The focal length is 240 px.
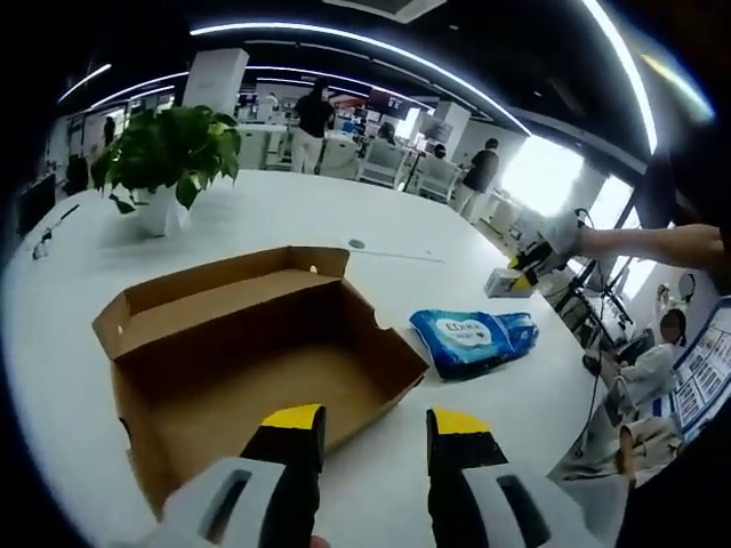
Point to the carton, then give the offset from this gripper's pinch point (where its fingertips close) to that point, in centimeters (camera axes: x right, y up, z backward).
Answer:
(508, 277), offset (25.3, 8.6, -28.1)

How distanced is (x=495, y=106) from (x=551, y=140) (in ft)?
4.14

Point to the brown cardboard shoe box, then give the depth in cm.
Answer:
(257,354), 26.9 cm

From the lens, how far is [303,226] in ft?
1.80

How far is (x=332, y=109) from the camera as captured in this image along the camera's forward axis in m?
1.93

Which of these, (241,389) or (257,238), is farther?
(257,238)

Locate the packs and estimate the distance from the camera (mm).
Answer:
(478, 339), 360 mm

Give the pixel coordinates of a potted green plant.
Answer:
[166,160]

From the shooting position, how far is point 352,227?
62.1 centimetres

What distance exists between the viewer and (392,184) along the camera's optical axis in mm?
2604

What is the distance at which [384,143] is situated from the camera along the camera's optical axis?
2238 mm

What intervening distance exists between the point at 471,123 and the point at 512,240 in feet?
10.73

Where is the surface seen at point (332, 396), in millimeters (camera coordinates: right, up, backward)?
(-51, -118, -266)

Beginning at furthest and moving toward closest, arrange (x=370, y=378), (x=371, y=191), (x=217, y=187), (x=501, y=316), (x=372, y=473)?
(x=371, y=191) > (x=217, y=187) > (x=501, y=316) > (x=370, y=378) > (x=372, y=473)

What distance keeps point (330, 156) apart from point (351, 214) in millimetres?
2292

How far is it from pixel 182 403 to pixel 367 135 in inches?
125.05

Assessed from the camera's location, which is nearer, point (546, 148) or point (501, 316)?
point (501, 316)

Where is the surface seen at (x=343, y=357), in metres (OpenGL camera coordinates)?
(-0.044, -0.081, -0.311)

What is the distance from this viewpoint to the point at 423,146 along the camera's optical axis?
296.2 centimetres

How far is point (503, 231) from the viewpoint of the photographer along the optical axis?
3.82 metres

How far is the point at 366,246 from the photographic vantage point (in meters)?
0.57
